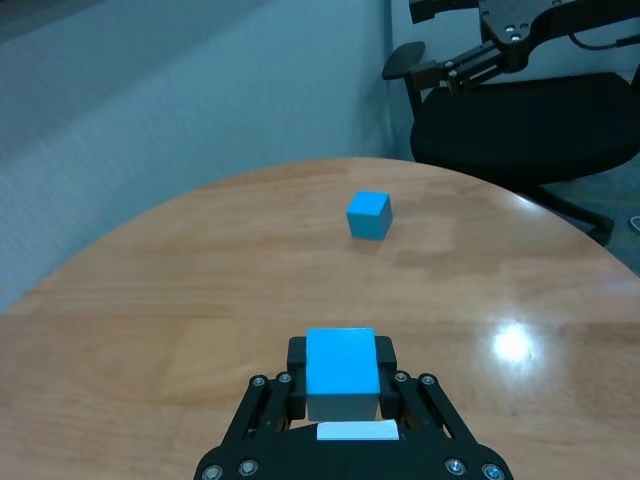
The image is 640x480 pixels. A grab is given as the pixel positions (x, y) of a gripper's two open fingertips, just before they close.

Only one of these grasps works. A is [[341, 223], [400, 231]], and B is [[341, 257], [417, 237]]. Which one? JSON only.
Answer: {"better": "A", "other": "misses"}

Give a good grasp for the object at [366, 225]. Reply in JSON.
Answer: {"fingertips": [[345, 220], [400, 225]]}

